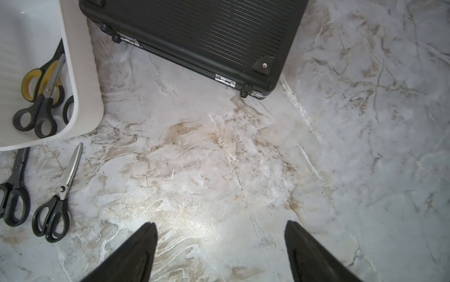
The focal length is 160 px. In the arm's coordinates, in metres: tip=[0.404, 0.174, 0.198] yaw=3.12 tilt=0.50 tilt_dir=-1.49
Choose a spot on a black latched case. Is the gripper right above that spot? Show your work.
Black latched case: at (230, 39)
Spot straight below the gripper: (228, 174)
Error right in the picture ≈ 0.004 m
Error up in the picture ≈ 0.179 m
Picture right, in the arm's axes = (cos(yaw), sin(yaw)) = (cos(3.12), sin(3.12)) = (-1.000, 0.022)
Picture up, in the arm's axes = (-sin(yaw), cos(yaw)) = (-0.022, -1.000)
Move = error right × picture right + error up × picture up = 0.004 × (-1.000, 0.022) + 0.179 × (-0.022, -1.000) = (-0.008, -0.179) m
Goal = tip + move = (0.404, 0.174) + (-0.008, -0.179) = (0.396, -0.005) m
Distance to move = √((-0.008)² + (-0.179)²) = 0.179 m
Lined up (within 0.02 m)? 0.179 ≥ 0.02, so no
